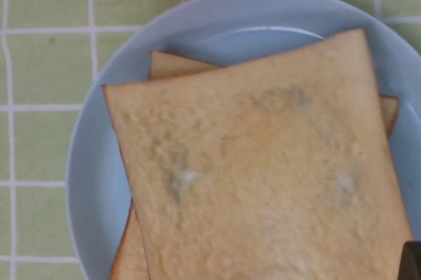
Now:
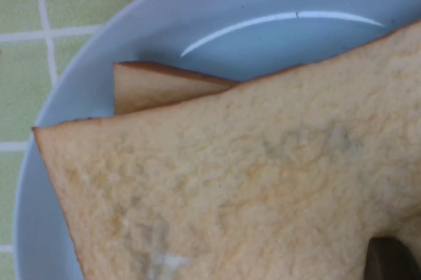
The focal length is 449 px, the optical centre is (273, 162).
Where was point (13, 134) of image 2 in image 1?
[58, 98]
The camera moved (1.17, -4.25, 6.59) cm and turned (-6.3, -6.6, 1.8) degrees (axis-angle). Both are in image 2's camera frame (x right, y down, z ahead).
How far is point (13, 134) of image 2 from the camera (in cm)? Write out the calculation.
Same point in image 1: (58, 98)
Lens distortion: small
With the camera's turn undone = (58, 98) rotated by (6.3, 6.6, -1.8) degrees = (112, 57)
Disparity in x = 112 - 13 = 99 px
Pixels from centre = 112 - 273 = -161 px
Depth = (focal length * move right - pixels from centre * move ahead) / disparity = (449 * 1.17 - (-161) * 6.59) / 99 = (525.33 - (-1060.99)) / 99 = 1586.32 / 99 = 16.0 cm
